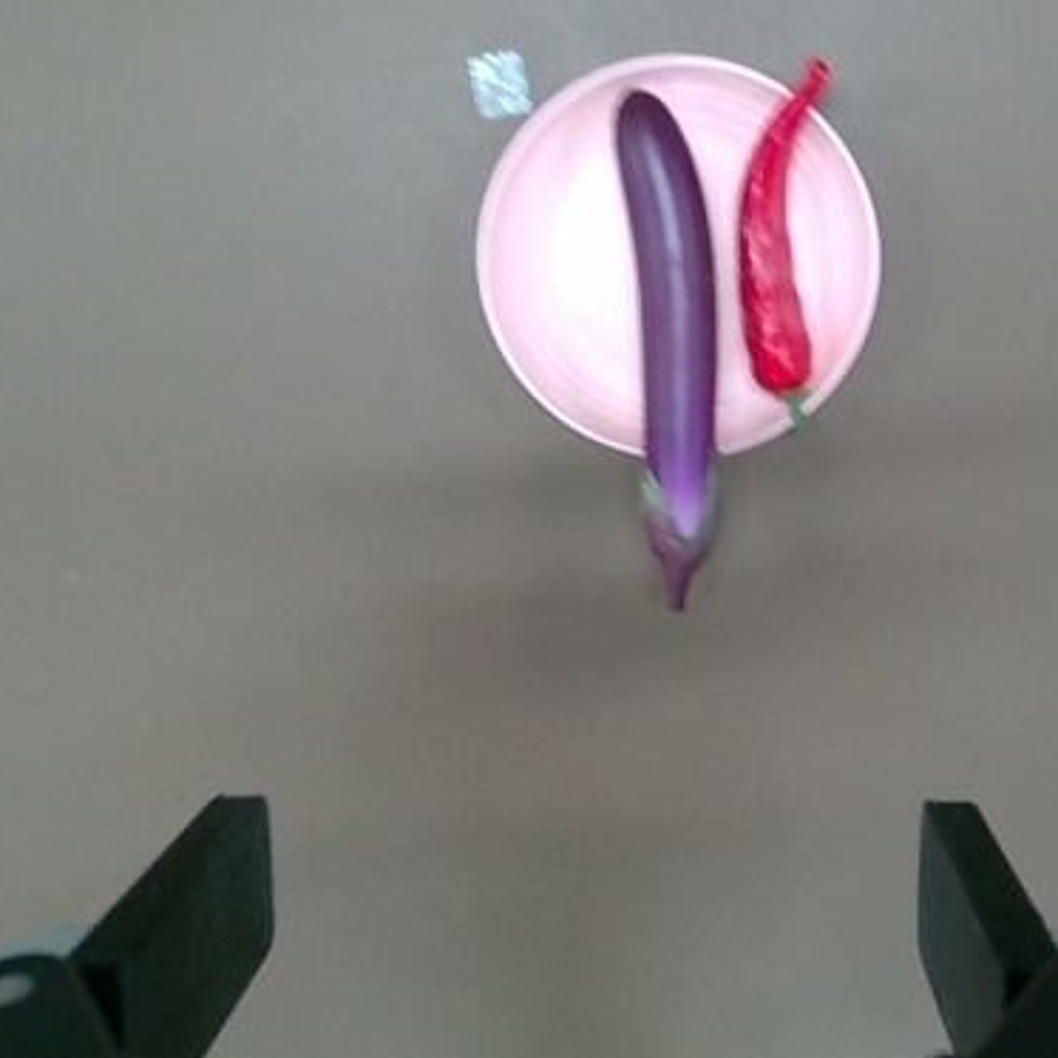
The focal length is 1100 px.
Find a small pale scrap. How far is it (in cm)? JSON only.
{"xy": [500, 83], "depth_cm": 55.3}
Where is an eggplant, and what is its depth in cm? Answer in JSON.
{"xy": [670, 234], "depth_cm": 51.8}
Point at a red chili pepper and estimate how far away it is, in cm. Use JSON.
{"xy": [778, 338], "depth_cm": 54.1}
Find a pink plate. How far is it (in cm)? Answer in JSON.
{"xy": [557, 270], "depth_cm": 56.0}
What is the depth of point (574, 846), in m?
0.625
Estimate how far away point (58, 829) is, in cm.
61.7
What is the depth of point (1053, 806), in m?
0.624
